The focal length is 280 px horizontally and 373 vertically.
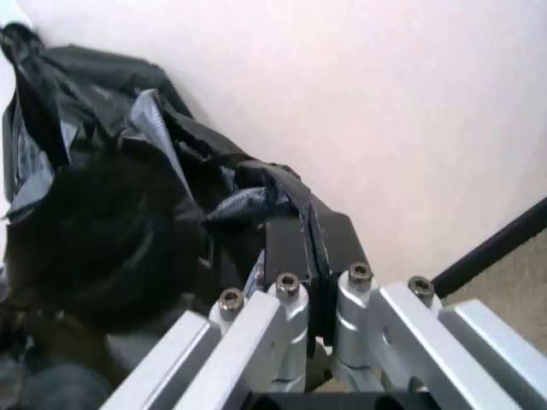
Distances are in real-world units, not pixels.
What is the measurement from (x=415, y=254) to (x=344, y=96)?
0.317 meters

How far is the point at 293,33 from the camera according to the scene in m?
0.437

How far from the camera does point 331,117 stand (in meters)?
0.487

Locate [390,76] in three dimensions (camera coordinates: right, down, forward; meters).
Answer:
(0.201, -0.166, 0.466)

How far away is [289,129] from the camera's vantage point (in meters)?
0.491

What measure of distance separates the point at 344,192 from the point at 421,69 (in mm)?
204

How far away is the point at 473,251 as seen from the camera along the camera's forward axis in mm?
608

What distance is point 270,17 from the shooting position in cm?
42.7

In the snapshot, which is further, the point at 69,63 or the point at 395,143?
the point at 395,143

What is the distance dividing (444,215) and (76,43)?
2.320 ft

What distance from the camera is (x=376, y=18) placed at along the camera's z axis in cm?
43.4

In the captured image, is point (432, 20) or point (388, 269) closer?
point (432, 20)

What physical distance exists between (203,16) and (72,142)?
0.750 feet

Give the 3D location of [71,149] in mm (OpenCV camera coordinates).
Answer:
(-235, -51, 324)

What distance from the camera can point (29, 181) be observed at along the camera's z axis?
1.150 feet

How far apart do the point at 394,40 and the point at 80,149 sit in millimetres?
470

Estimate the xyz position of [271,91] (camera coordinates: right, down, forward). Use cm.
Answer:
(0.1, -14.6, 46.7)

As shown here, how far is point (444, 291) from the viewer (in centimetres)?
63.6

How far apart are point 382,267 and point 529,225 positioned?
31.4 cm

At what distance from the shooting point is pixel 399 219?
1.860ft

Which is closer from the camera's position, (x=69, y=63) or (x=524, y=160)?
(x=69, y=63)
